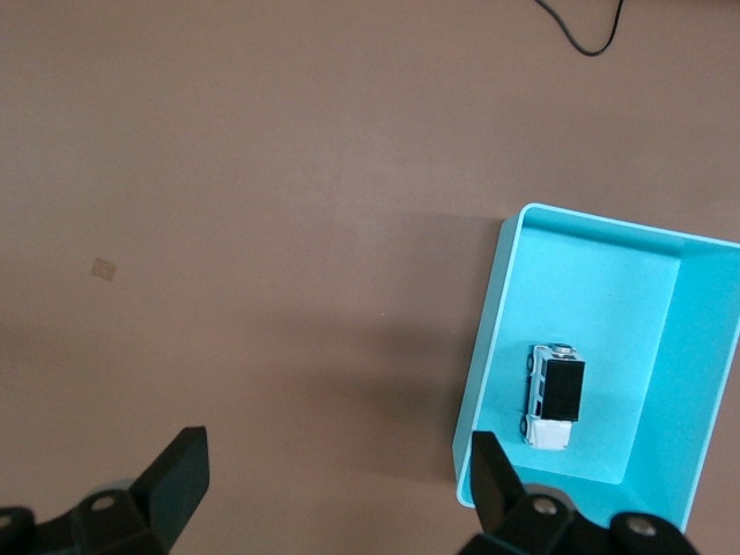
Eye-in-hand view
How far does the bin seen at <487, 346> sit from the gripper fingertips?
33.4 cm

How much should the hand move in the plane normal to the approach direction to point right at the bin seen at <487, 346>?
13.4 cm to the right, then 4.6 cm down

